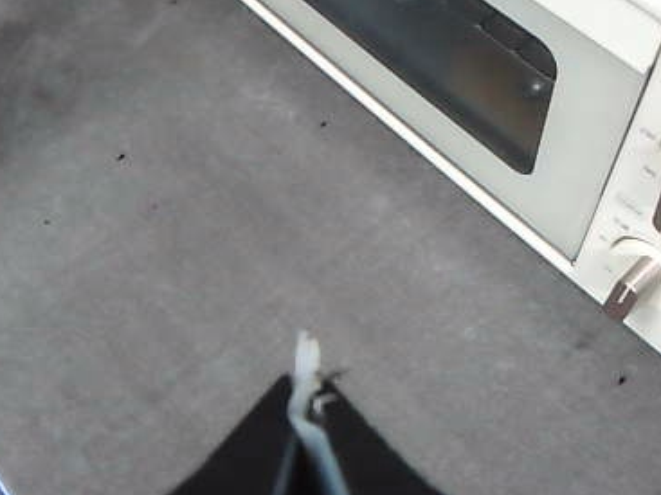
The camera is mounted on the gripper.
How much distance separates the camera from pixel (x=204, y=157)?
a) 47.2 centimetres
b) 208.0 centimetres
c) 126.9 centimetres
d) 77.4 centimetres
a
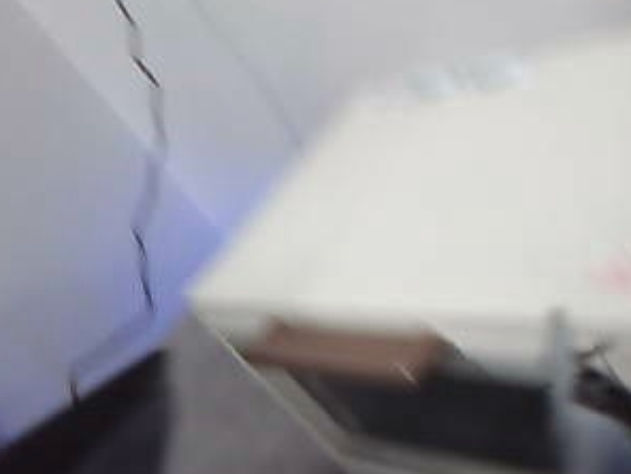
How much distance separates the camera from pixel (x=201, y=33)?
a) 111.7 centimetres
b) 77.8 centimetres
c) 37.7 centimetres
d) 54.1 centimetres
a
